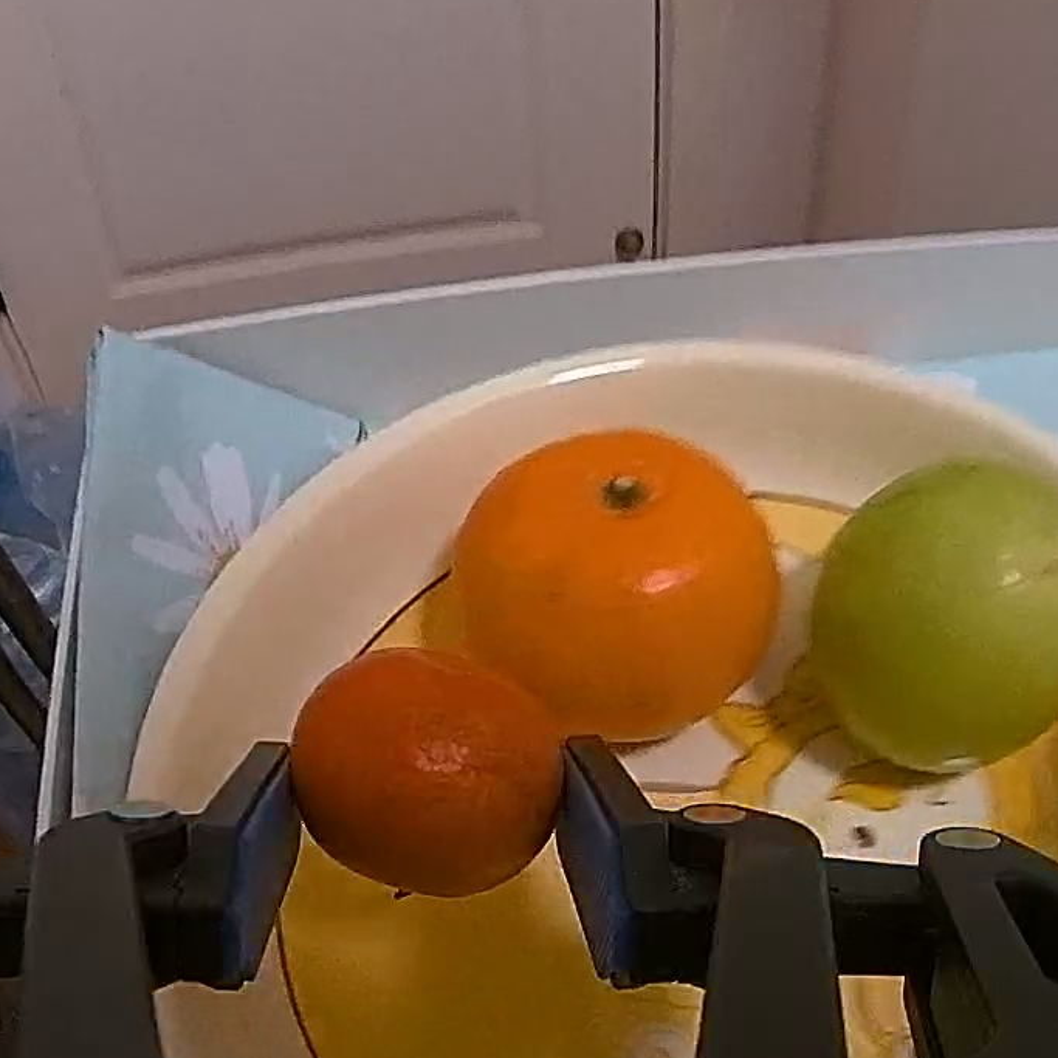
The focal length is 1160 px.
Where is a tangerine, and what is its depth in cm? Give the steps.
Pixel: (614, 561)
Edges: (498, 474), (742, 683)
Size in the image = √((742 − 498)² + (683 − 474)²) = 321 px
True size ≈ 5.5 cm
Distance from the camera = focal length × true size ÷ size in the image = 1160 × 5.5 ÷ 321 = 19.9 cm
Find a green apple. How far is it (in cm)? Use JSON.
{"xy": [958, 604], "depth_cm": 16.5}
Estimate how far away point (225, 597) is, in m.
0.203
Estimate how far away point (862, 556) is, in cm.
17.9
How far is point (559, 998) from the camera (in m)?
0.176
